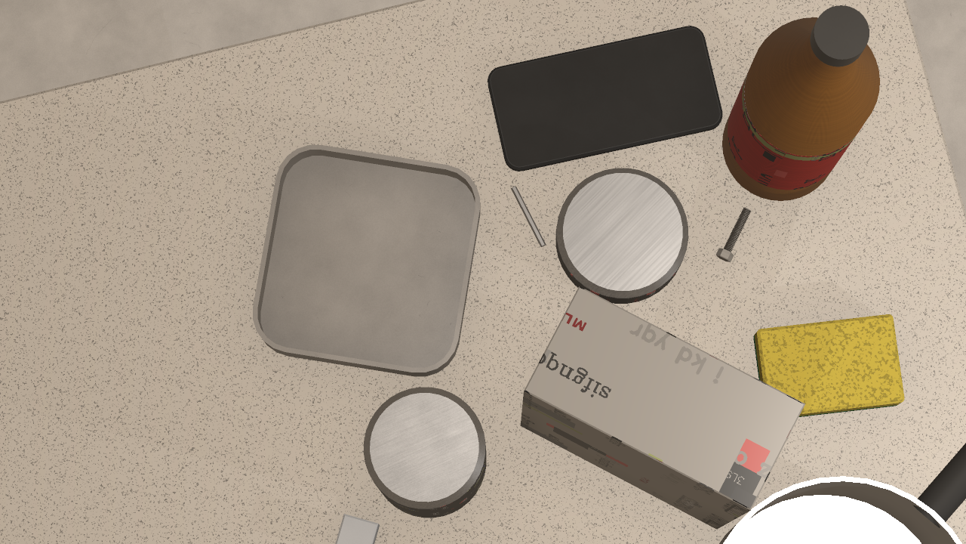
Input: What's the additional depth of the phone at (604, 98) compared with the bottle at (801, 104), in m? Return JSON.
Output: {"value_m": 0.22}
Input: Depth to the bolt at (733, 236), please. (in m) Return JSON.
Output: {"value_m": 1.63}
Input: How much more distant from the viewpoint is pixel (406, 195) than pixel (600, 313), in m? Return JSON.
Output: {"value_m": 0.23}
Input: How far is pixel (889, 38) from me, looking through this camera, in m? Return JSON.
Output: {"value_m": 1.65}
